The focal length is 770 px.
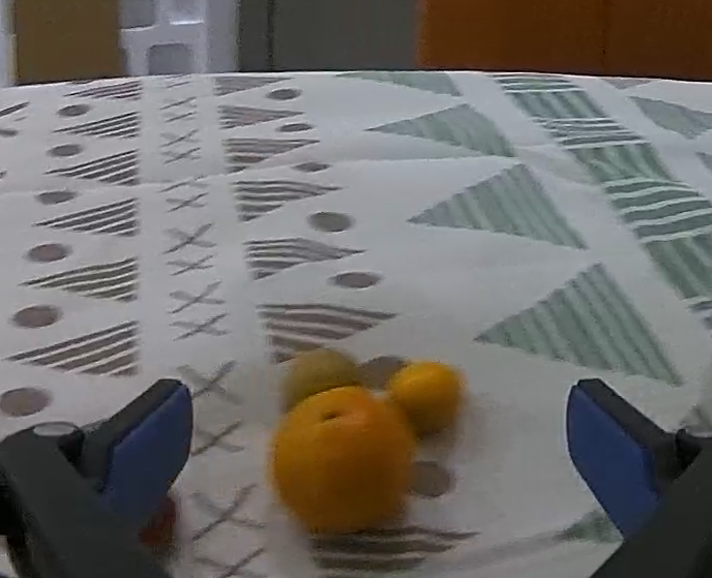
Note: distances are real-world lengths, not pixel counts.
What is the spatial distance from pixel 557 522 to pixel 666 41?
2.294 ft

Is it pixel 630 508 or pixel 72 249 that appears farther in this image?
pixel 72 249

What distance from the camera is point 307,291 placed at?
0.300 metres

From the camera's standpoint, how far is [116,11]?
152.9cm

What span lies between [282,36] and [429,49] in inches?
43.60

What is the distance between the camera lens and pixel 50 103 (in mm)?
434

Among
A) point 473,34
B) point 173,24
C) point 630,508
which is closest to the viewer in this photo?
point 630,508

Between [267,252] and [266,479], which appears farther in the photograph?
[267,252]

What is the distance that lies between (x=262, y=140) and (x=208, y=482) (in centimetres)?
21.9

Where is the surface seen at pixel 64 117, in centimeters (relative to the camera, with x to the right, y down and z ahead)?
(-17.2, -9.8, 42.3)

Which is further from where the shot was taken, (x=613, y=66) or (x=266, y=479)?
(x=613, y=66)

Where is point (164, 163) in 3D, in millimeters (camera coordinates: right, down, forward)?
(-98, -63, 382)

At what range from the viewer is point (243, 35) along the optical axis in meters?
1.652

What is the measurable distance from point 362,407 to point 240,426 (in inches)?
2.06

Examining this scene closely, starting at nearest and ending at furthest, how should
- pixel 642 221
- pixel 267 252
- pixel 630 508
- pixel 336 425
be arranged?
pixel 630 508
pixel 336 425
pixel 267 252
pixel 642 221

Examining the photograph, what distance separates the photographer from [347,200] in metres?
0.359

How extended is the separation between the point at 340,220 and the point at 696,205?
0.188m

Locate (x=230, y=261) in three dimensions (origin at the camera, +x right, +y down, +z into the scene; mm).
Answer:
(-52, -11, 317)

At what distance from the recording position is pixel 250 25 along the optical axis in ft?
5.380

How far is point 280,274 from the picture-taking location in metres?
0.308

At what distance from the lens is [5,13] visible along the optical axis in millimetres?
1476

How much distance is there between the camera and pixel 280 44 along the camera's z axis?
66.02 inches

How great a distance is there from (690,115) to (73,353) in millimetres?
407
